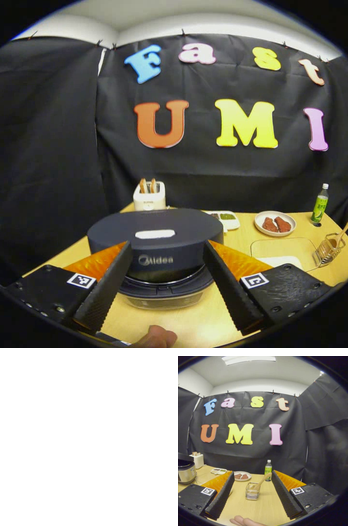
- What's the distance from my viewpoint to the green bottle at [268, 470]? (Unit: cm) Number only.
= 61.4
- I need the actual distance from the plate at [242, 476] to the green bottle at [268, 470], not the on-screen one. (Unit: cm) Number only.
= 25.5
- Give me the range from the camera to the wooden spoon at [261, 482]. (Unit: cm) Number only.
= 35.6
